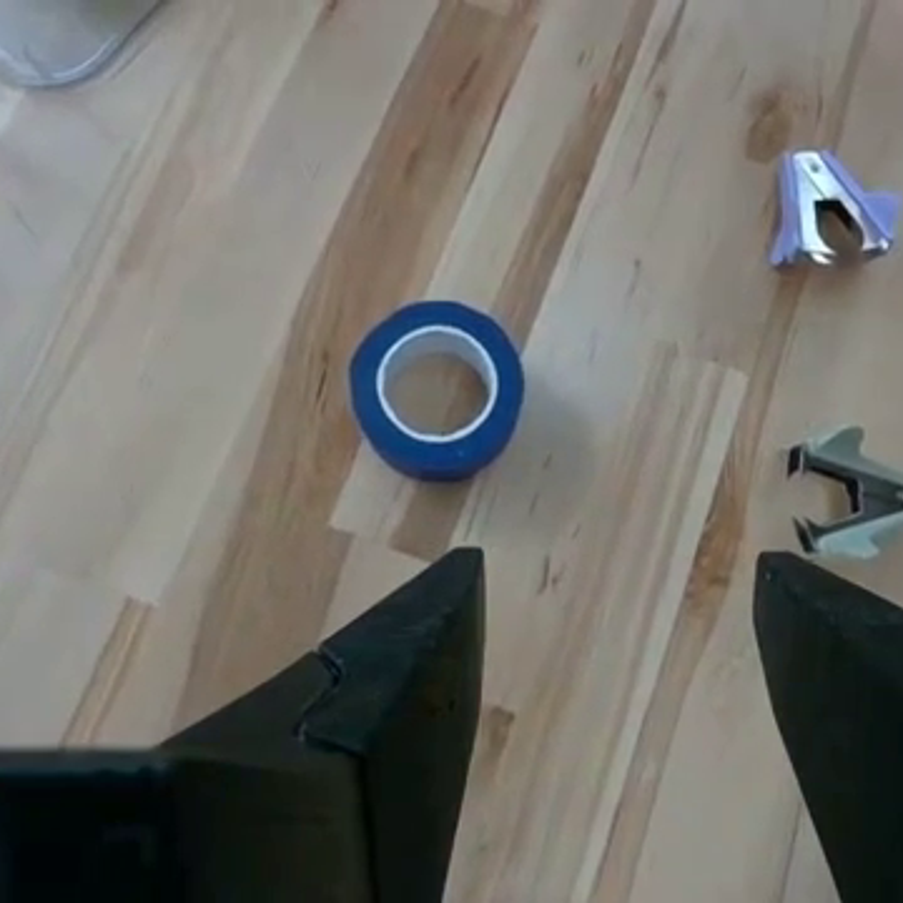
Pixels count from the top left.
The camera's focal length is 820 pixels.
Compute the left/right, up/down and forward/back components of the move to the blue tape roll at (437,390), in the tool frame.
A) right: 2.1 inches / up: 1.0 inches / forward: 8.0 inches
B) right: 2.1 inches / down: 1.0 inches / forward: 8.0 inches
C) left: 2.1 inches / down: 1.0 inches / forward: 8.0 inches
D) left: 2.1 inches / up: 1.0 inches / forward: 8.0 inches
C

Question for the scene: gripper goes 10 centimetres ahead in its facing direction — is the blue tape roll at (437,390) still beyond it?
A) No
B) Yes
B

